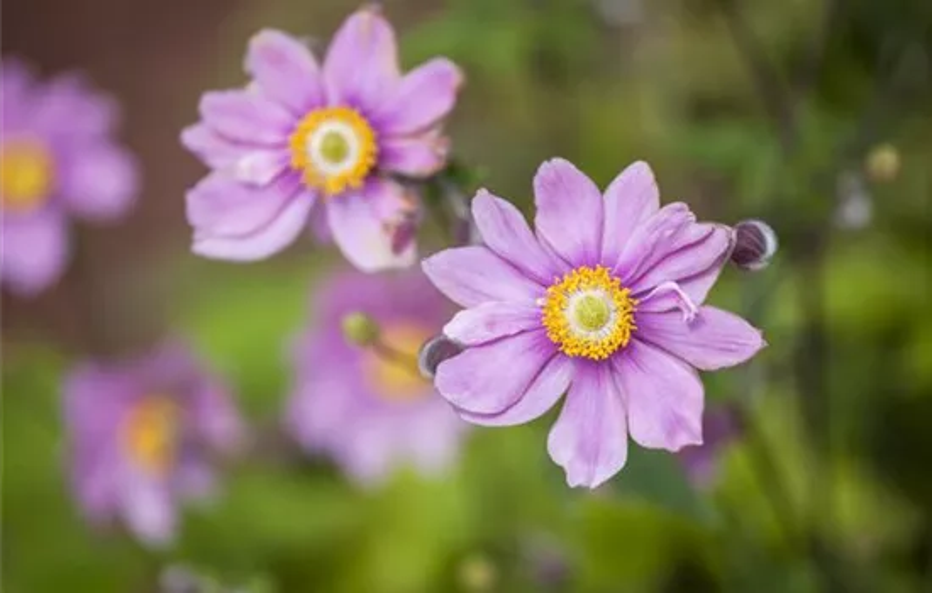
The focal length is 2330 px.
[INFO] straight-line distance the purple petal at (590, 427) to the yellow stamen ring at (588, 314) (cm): 2.1
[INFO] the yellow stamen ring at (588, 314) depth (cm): 41.6
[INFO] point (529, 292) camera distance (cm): 42.7
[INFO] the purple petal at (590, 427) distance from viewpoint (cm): 41.9
